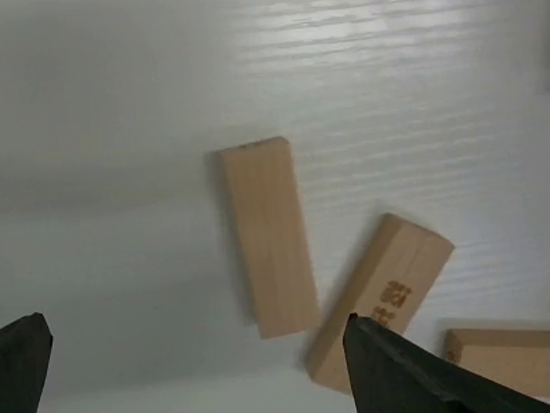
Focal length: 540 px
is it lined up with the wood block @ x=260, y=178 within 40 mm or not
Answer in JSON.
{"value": true}
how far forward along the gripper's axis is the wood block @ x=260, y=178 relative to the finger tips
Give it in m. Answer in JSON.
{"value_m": 0.07}
